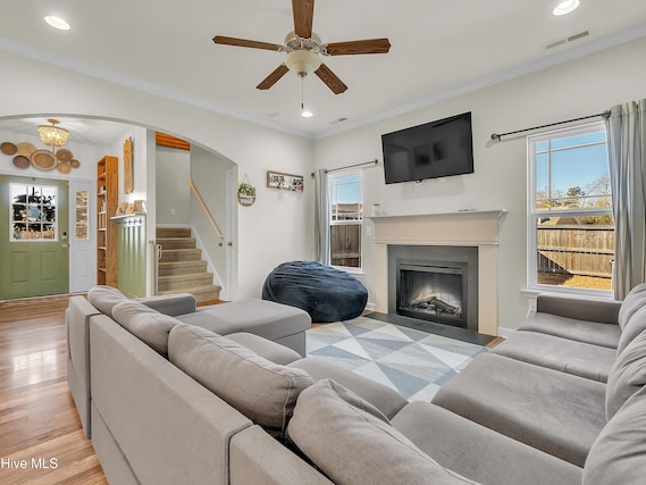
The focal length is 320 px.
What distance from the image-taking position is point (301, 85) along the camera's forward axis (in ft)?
11.9

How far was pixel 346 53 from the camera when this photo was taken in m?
2.32

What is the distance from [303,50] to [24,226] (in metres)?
6.17

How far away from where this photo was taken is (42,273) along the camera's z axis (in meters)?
5.71

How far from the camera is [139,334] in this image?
1363 millimetres

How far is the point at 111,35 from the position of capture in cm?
271

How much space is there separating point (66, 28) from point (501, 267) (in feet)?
15.2

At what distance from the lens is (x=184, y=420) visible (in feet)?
2.71

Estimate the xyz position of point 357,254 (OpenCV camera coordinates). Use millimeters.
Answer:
(528, 196, 4996)

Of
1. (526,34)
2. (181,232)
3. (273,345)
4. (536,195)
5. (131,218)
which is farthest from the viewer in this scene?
(181,232)

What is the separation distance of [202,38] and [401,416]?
3190 mm

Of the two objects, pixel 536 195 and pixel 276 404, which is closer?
pixel 276 404

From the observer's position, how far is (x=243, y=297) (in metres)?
4.54

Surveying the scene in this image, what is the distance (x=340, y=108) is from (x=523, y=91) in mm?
2102

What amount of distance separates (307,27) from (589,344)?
2.66m

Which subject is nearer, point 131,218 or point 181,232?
point 131,218

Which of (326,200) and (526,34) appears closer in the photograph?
(526,34)

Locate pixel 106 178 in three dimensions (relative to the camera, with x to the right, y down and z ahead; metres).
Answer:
(-3.98, -1.16, 5.80)

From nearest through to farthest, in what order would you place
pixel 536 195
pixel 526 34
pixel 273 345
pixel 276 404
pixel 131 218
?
pixel 276 404
pixel 273 345
pixel 526 34
pixel 536 195
pixel 131 218

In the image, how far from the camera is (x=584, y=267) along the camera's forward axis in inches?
122

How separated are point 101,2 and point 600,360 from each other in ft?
12.9

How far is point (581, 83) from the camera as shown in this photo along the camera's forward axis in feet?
9.86

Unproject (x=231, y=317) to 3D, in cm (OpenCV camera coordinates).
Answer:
(-73, 59, 250)
